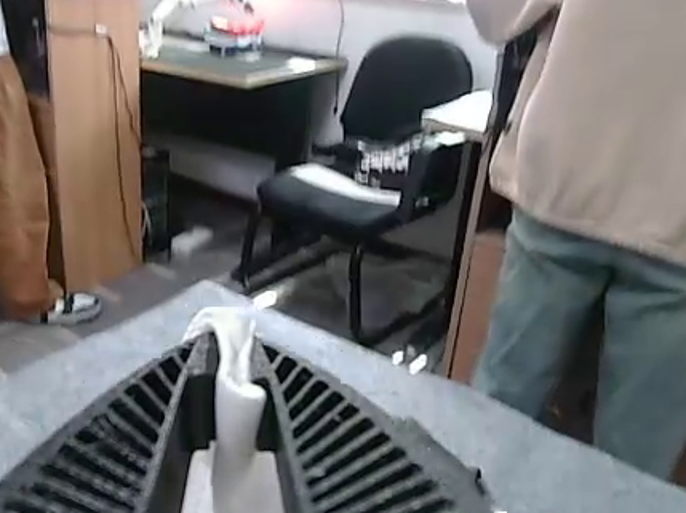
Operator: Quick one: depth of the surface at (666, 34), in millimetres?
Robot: 915 mm.
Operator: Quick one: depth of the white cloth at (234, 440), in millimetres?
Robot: 121 mm.
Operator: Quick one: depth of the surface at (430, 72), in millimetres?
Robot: 2294 mm.
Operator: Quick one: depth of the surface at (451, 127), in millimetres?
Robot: 1796 mm.
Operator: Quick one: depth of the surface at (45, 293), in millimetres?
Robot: 2017 mm.
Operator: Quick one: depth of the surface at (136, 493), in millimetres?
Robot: 90 mm.
